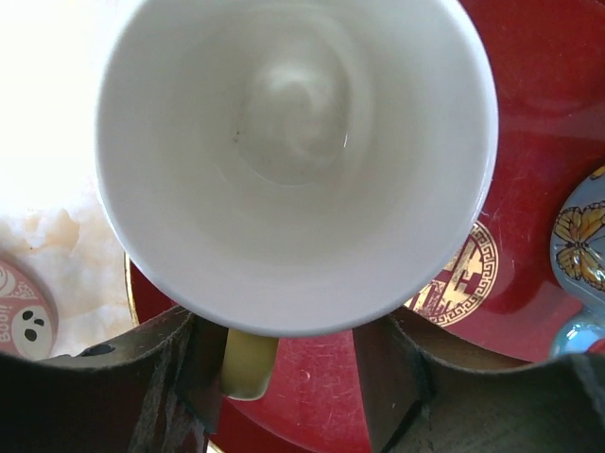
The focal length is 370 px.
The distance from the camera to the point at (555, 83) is 168 millimeters.
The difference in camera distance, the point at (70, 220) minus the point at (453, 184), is 101 millimeters.
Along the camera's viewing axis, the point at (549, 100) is 171 millimeters out.
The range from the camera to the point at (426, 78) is 84 millimeters.
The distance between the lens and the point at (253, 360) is 109 millimeters.
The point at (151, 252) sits 79 millimeters from the camera.
